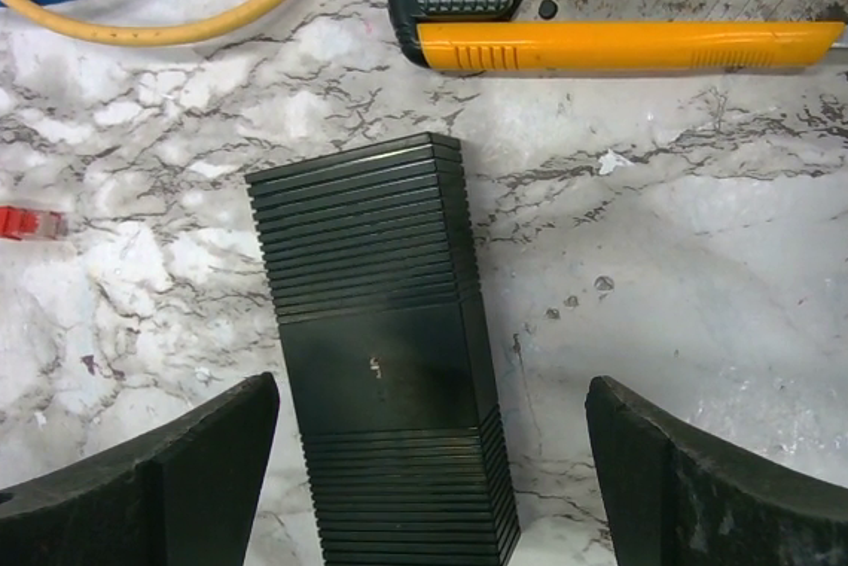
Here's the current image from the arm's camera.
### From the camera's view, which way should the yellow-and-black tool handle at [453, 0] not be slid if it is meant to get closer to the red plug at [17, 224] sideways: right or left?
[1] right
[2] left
[1]

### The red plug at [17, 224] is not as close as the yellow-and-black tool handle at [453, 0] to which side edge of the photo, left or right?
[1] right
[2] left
[1]

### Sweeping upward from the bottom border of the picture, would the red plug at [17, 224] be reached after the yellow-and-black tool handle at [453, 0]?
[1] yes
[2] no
[2]

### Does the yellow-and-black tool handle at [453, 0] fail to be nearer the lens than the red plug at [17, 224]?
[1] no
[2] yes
[1]

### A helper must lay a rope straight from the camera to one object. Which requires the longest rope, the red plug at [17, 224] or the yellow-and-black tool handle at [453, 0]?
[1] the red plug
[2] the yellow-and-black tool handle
[1]

